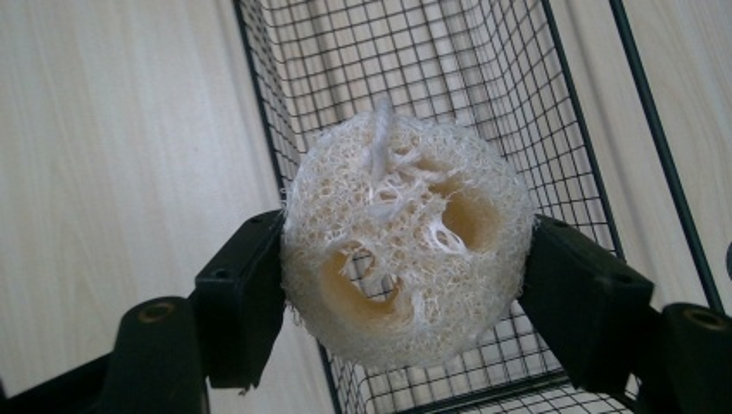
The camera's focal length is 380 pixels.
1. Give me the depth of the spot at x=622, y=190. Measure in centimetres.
24.7cm
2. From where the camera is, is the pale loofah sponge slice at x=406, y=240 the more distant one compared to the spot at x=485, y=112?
no
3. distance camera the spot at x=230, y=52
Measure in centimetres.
26.2cm
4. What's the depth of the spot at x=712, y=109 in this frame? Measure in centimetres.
24.7cm
